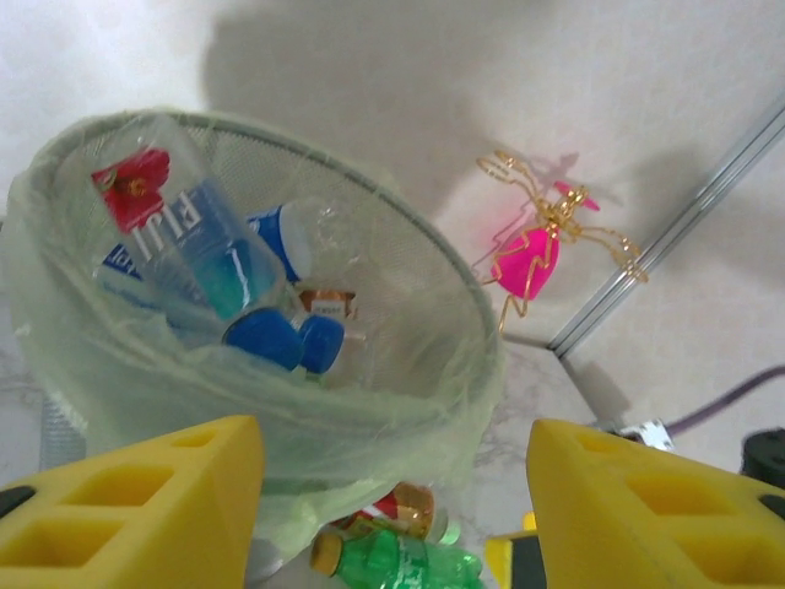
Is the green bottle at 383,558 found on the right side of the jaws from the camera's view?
No.

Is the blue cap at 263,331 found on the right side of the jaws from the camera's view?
No.

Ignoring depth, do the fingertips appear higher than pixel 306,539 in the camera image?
Yes.

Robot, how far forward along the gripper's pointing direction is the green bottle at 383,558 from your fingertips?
~17.0 cm.

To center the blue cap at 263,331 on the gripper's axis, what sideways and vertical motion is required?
Left 6.0 cm / down 4.9 cm.

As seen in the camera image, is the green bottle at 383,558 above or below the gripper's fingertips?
Below.

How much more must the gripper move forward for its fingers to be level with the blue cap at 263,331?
~10.9 cm.

